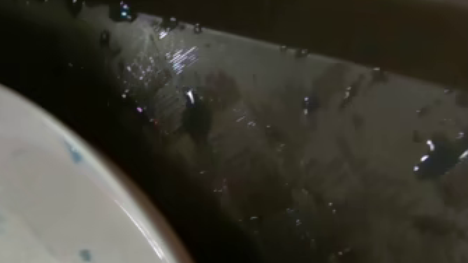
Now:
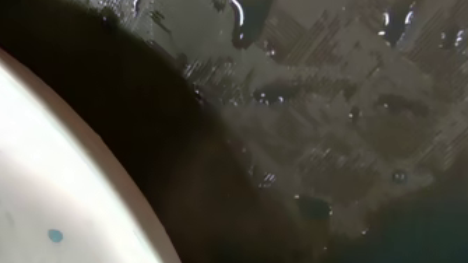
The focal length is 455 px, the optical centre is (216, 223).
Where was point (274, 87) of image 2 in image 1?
[431, 220]
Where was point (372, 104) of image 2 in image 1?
out of view
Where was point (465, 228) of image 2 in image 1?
out of view
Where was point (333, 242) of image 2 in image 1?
out of view
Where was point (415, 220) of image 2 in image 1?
out of view
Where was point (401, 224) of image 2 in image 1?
out of view
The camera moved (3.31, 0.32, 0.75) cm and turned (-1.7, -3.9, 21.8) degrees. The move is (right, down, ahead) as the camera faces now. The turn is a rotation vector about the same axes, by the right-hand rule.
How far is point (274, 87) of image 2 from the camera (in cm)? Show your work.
Same point in image 1: (431, 220)
Lens distortion: small
With the camera's turn undone = (431, 220) rotated by (1.7, 3.9, -21.8) degrees = (450, 118)
Shift in x = 450 - 274 = 176 px
Pixels from centre = 450 - 216 = 234 px
Depth = (focal length * move right - pixels from centre * move ahead) / shift = (455 * 3.31 - 234 * 0.75) / 176 = (1506.05 - 175.5) / 176 = 1330.55 / 176 = 7.6 cm
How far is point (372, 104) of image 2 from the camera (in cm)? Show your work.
Same point in image 1: out of view, so can't triangulate
Depth ≈ 7.0 cm
